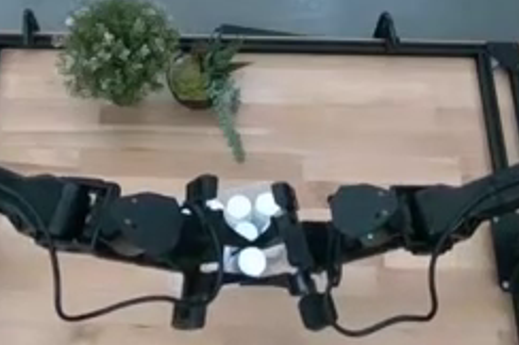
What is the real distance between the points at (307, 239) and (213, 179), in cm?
13.3
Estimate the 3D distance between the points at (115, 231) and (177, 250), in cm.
8.8
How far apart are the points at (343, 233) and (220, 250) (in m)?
0.17
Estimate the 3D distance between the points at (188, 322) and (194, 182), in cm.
17.1
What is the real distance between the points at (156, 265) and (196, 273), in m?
0.05
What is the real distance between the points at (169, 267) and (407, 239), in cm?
28.0
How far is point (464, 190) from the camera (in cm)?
77.7
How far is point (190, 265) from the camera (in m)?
0.76
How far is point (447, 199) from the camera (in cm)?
78.7
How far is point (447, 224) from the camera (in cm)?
77.9
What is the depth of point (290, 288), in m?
0.83
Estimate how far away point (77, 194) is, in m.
0.74
